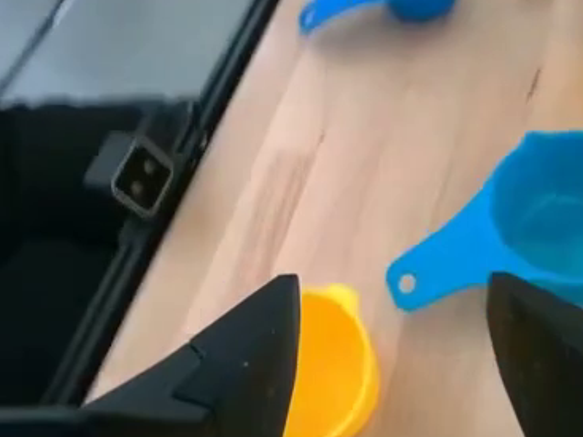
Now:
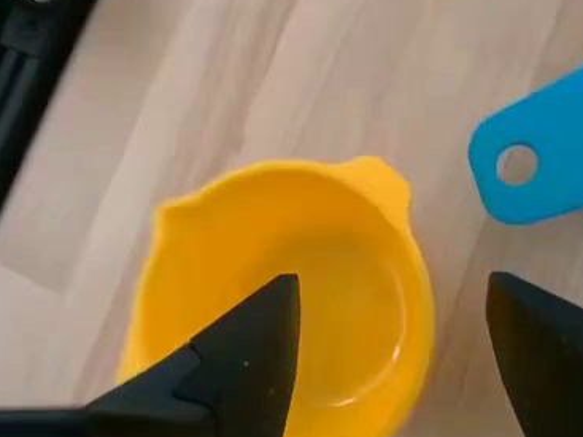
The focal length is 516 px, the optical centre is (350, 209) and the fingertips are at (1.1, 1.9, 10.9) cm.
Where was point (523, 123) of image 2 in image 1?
[408, 263]
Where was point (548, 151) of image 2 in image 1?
[420, 274]
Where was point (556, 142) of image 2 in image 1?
[423, 269]
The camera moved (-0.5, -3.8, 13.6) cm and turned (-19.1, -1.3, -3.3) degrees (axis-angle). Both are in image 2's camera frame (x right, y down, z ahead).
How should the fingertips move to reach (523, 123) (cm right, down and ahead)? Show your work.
Match in image 1: (408, 263)
Lens distortion: small
Corrected for the turn = (408, 263) rotated by (19.1, 1.3, 3.3) degrees = (423, 92)
Disparity in x = 423 - 523 = -100 px
Pixels from centre = 423 - 350 = 73 px
Depth = (focal length · move right - pixels from centre · move ahead) / disparity = (516 · (-0.5) - 73 · 13.6) / (-100) = (-258 - 992.8) / (-100) = -1250.8 / (-100) = 12.5 cm
Right of the camera = (x - centre x) · depth / focal length = (523 - 350) · 12.5 / 516 = 4.2 cm
Down from the camera = (y - centre y) · depth / focal length = (123 - 209) · 12.5 / 516 = -2.1 cm
Offset = (right, down, depth) - fingertips = (4.2, -2.1, 12.5) - (1.1, 1.9, 10.9) = (3.1, -4.0, 1.6) cm
Between the fingers? no
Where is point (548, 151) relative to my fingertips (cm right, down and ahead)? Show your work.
Match in image 1: (420, 274)
Lens distortion: small
Corrected for the turn = (420, 274) rotated by (19.1, 1.3, 3.3) degrees = (434, 104)
Disparity in x = 434 - 548 = -114 px
Pixels from centre = 434 - 350 = 84 px
Depth = (focal length · move right - pixels from centre · move ahead) / disparity = (516 · (-0.5) - 84 · 13.6) / (-114) = (-258 - 1142.4) / (-114) = -1400.4 / (-114) = 12.3 cm
Right of the camera = (x - centre x) · depth / focal length = (548 - 350) · 12.3 / 516 = 4.7 cm
Down from the camera = (y - centre y) · depth / focal length = (151 - 209) · 12.3 / 516 = -1.4 cm
Offset = (right, down, depth) - fingertips = (4.7, -1.4, 12.3) - (1.1, 1.9, 10.9) = (3.6, -3.3, 1.4) cm
Between the fingers? no
